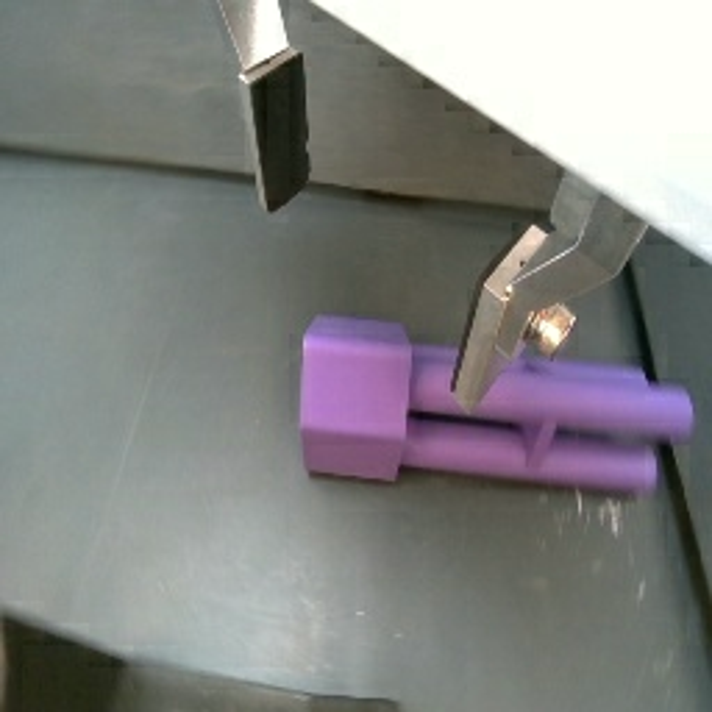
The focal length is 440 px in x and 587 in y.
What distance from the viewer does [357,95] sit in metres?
0.257

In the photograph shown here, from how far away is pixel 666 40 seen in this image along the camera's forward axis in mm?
49

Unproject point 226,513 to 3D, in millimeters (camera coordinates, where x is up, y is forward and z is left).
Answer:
(-52, 191, 53)

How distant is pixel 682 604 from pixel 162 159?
0.326 m

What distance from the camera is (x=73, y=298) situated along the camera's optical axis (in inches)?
9.60

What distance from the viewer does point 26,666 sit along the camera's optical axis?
113 millimetres

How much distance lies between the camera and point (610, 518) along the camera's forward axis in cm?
18.9

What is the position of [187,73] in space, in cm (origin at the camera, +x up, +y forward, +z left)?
(13.2, 26.8, 10.0)

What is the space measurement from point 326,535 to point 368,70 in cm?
19.6

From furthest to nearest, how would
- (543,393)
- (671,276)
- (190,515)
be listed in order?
1. (671,276)
2. (190,515)
3. (543,393)

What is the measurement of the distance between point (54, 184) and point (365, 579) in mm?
275

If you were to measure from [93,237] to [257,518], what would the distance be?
0.574ft

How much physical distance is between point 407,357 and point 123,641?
0.139 meters

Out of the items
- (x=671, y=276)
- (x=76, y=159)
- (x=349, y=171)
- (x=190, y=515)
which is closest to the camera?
(x=190, y=515)

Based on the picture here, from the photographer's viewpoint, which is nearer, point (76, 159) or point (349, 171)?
point (349, 171)

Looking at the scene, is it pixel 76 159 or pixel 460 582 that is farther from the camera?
pixel 76 159

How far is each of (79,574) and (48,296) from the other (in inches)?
5.02

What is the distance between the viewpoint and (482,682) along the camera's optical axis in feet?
0.534

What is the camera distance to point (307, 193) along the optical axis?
0.278 meters

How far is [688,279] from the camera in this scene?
212 mm

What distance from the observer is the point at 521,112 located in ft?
0.203

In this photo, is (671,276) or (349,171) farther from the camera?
(349,171)

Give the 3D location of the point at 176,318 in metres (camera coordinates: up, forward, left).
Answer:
(0.015, 0.237, 0.094)
